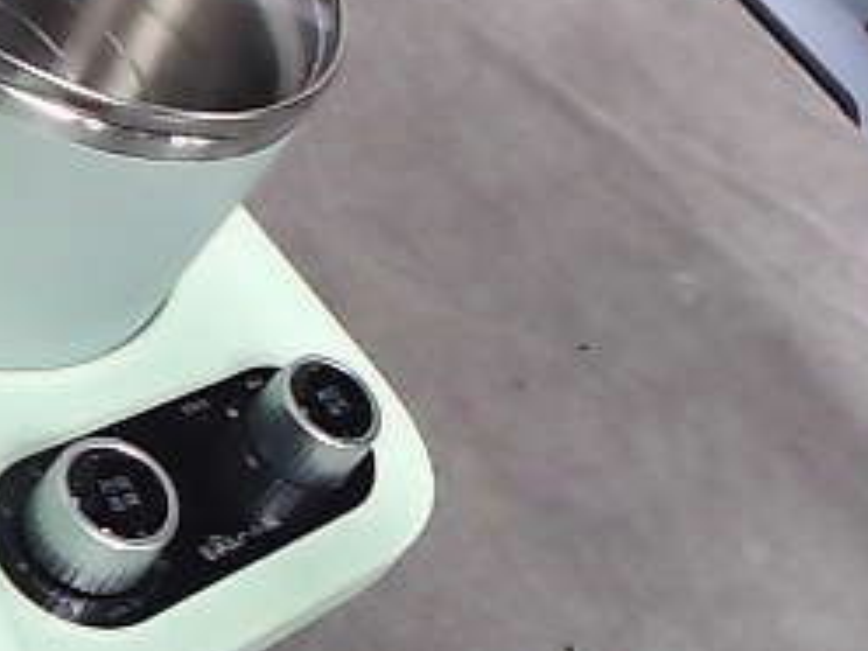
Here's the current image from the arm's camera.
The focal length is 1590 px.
Does the knob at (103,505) measure under 5 centimetres across?
Yep.
what sideways direction should the knob move in to be centred in the image horizontally?
Right.
